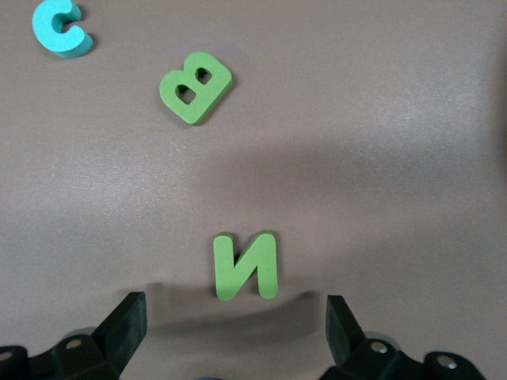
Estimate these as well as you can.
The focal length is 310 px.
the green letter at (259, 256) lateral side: right
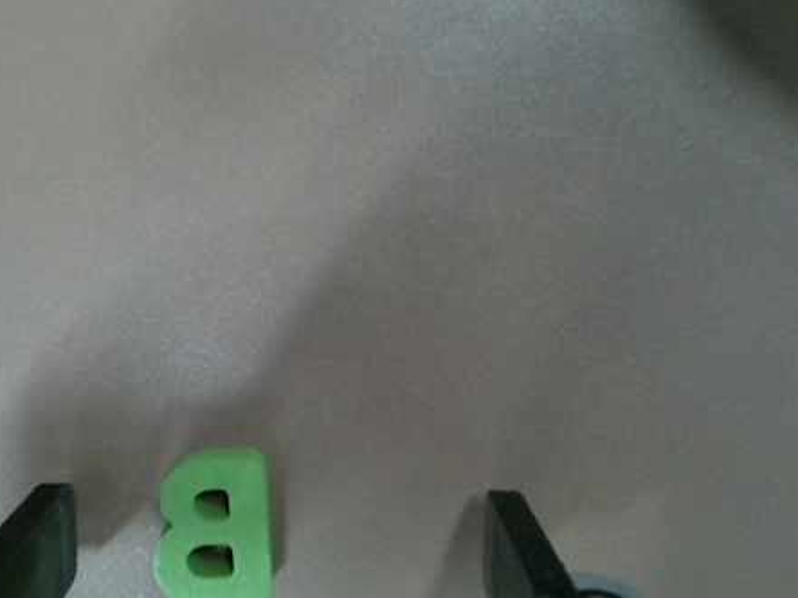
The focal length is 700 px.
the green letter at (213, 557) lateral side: left
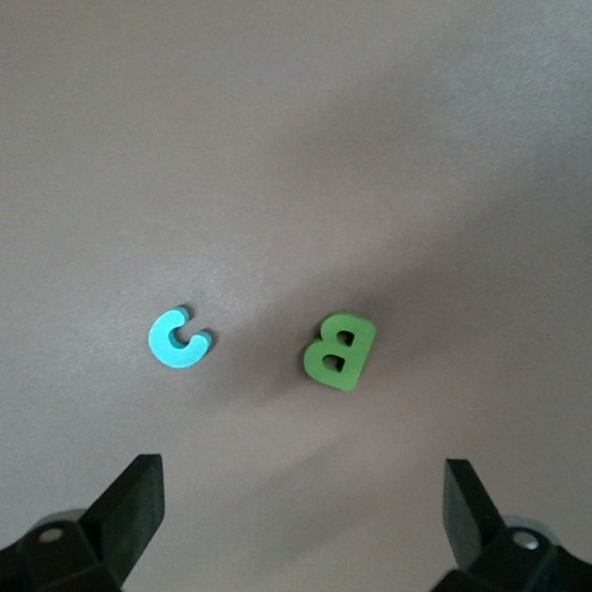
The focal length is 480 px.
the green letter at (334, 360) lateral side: right
